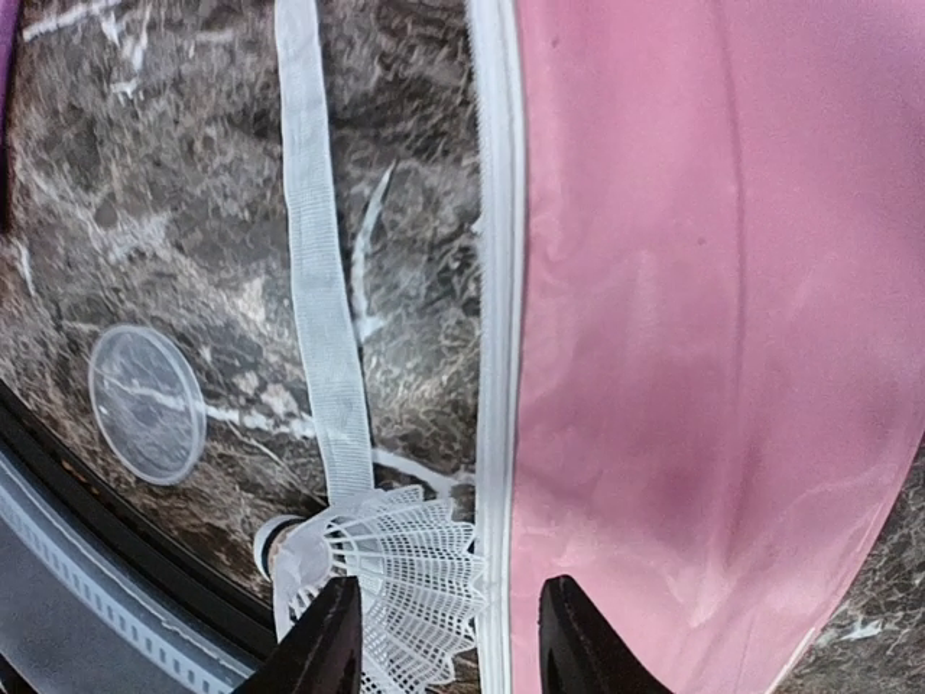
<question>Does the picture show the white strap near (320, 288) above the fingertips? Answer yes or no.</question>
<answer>yes</answer>
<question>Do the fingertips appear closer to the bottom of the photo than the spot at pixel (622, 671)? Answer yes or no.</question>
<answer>no</answer>
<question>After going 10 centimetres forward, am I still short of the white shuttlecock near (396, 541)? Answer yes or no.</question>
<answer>no</answer>
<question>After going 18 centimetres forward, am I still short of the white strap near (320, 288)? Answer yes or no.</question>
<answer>no</answer>
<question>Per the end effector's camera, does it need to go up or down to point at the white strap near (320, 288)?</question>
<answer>up</answer>
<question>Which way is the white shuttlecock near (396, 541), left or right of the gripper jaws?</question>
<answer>left</answer>
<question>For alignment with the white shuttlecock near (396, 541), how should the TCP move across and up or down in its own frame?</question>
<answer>1.8 centimetres left and 3.5 centimetres down</answer>
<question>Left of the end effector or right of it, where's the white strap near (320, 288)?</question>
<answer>left</answer>
